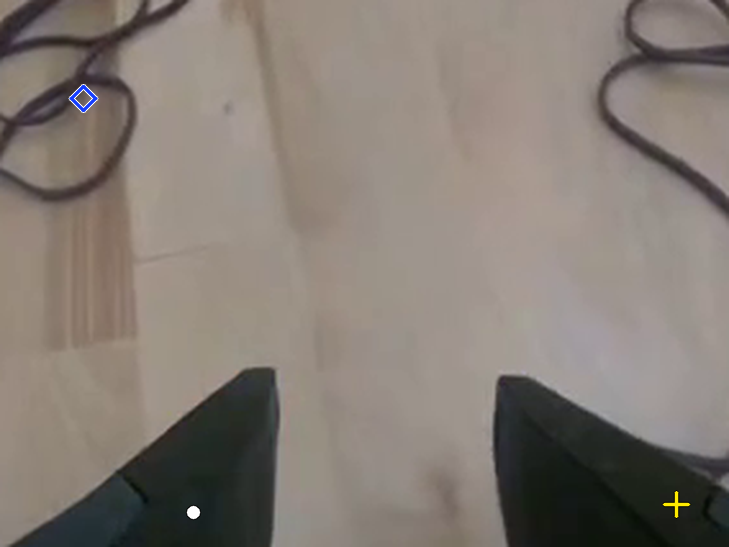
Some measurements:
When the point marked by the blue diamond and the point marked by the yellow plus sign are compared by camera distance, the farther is the point marked by the blue diamond.
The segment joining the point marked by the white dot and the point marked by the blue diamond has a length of 0.208m.
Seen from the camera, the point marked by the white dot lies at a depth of 0.067m.
